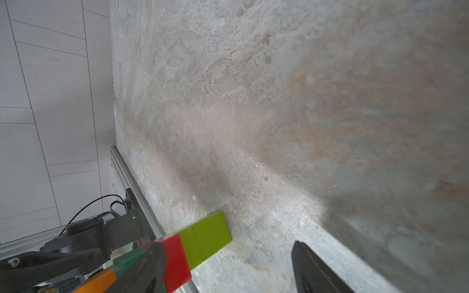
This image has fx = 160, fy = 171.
the lime brick at column 207, row 245 width, estimated (cm):
2
